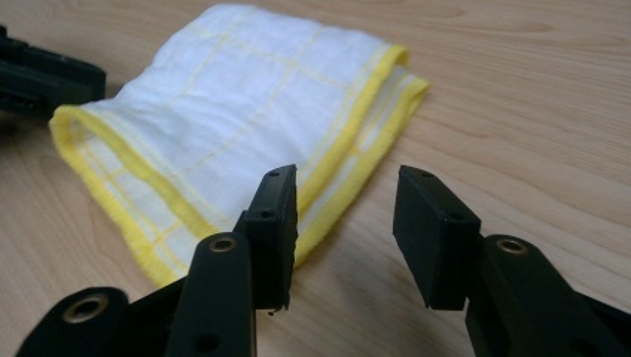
**Question:** The point at <508, 36> is how far from the camera, in meters?
**Answer:** 0.186m

**Question:** The point at <523, 24> is how far from the camera, in meters?
**Answer:** 0.189m

**Question:** The point at <222, 140> is how far from the camera, in meters?
**Answer:** 0.146m

**Question:** The point at <268, 338> is how far from the camera, in meters?
**Answer:** 0.114m

